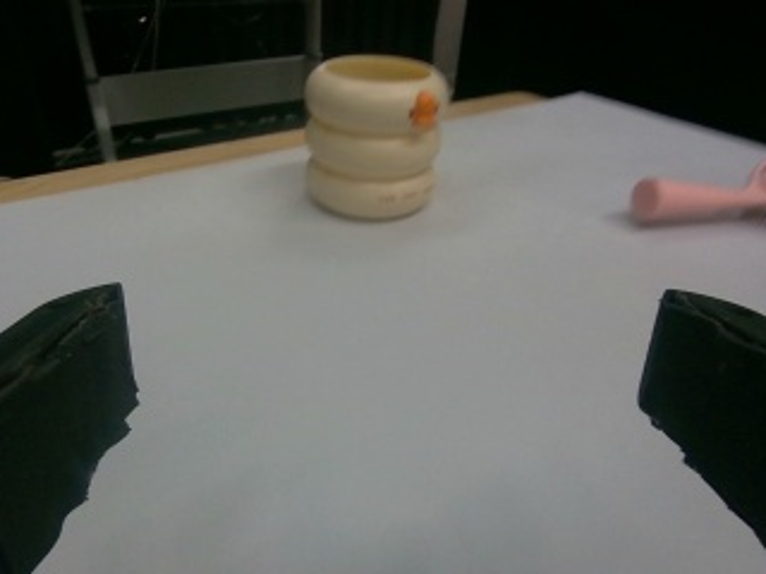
1. Width of the cup please.
A. 0.047 meters
B. 0.096 meters
C. 0.011 meters
D. 0.023 meters
B
2. Tell me how far it is between the cup at column 377, row 137 and the brush handle at column 709, row 199.
A. 0.257 meters
B. 0.450 meters
A
3. Camera distance of the cup?
A. 0.352 meters
B. 0.187 meters
C. 0.099 meters
D. 0.053 meters
A
